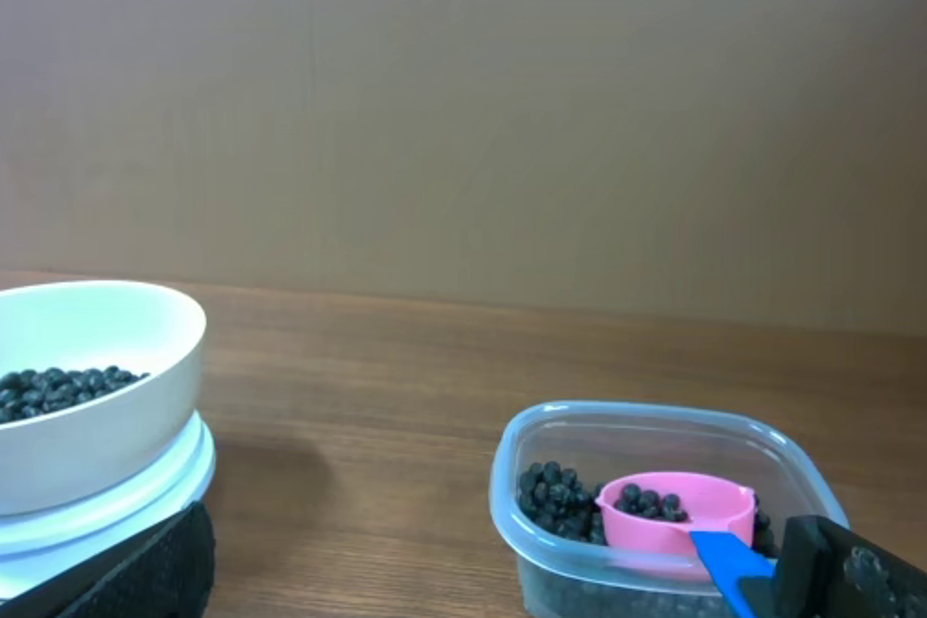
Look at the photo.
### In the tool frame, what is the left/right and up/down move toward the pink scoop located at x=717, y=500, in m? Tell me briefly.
It's 0.11 m right and 0.14 m down.

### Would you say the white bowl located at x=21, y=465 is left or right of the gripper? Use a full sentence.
Aligning the TCP with the white bowl located at x=21, y=465 requires a shift to the left.

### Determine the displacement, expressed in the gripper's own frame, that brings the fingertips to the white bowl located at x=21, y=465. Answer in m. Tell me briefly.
Shift 0.21 m left, 0.09 m down and 0.14 m forward.

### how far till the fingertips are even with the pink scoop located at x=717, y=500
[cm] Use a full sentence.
The approach-axis offset between the TCP and the pink scoop located at x=717, y=500 is 18 cm.

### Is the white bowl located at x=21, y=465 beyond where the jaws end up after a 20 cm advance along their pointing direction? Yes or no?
no

